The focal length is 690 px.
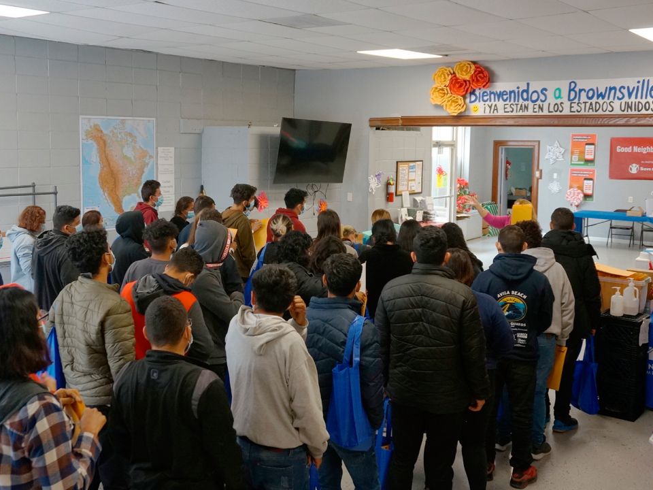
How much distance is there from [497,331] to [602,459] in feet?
5.50

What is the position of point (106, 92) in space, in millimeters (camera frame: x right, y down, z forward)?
(-2417, -1671, 7440)

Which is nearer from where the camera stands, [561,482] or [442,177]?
[561,482]

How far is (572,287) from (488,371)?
1237 millimetres

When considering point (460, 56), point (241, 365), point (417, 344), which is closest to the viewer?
point (241, 365)

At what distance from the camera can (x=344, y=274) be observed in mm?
2989

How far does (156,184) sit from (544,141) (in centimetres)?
1162

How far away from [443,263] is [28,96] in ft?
16.7

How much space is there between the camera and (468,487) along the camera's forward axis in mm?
4107

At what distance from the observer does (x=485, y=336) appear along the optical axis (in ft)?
11.4

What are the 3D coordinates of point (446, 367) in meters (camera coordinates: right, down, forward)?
(0.55, 0.57, 3.22)

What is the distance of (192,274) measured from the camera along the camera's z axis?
3.30 m

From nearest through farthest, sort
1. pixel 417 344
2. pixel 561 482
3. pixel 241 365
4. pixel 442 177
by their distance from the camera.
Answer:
pixel 241 365 < pixel 417 344 < pixel 561 482 < pixel 442 177

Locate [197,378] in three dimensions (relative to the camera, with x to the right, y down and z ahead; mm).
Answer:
(-423, 436, 2238)

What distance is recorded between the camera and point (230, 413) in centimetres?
228

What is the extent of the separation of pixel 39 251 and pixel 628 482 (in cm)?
388

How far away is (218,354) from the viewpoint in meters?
3.66

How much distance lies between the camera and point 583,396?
5108mm

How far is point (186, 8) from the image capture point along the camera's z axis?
5021 millimetres

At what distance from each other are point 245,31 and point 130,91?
2.13 metres

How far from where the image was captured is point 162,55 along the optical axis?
7.95 metres

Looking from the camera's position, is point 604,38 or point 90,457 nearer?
point 90,457

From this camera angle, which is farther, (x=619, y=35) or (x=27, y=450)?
(x=619, y=35)
